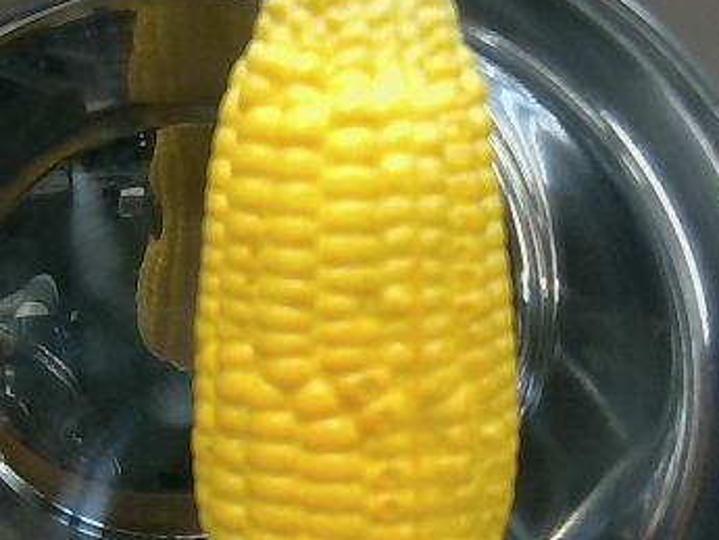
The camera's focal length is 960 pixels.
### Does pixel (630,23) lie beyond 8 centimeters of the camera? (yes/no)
yes

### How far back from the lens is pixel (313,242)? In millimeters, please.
119

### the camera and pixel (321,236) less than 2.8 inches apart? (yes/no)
no

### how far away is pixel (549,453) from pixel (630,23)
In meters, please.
0.124

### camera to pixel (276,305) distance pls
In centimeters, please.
12.2

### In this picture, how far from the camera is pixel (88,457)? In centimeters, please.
28.3

